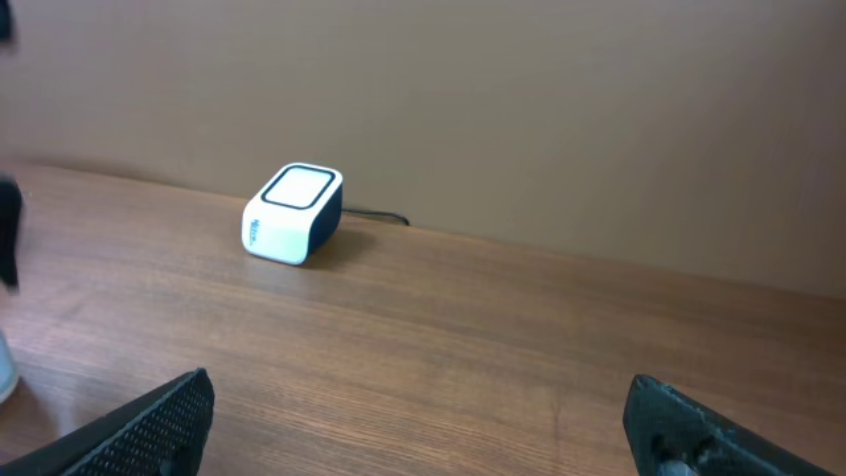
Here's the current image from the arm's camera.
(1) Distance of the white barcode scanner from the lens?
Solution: 49.6 centimeters.
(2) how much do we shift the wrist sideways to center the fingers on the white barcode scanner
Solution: 14.9 centimeters to the left.
